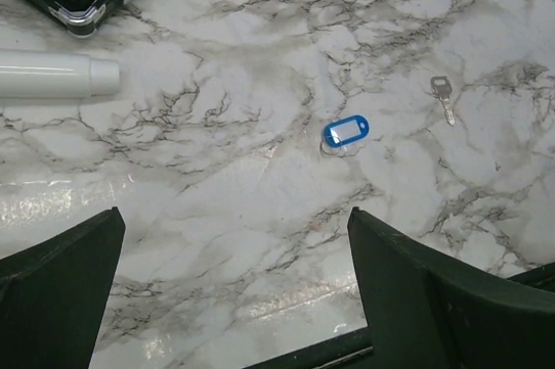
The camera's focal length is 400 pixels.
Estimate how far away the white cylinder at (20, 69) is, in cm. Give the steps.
Physical span ~ 3.1 cm
Edge pixels: (20, 51), (20, 97)
Span in the image = 97 - 51 = 46 px
Depth = focal length * physical span / span in the image = 400 * 3.1 / 46 = 27.0 cm
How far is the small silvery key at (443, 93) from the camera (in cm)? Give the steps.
Physical span ~ 5.1 cm
Edge pixels: (437, 76), (455, 122)
Span in the image = sqrt((455 - 437)**2 + (122 - 76)**2) = 49 px
Depth = focal length * physical span / span in the image = 400 * 5.1 / 49 = 41.6 cm
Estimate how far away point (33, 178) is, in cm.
28.7
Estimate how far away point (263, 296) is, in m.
0.320
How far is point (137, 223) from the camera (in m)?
0.302
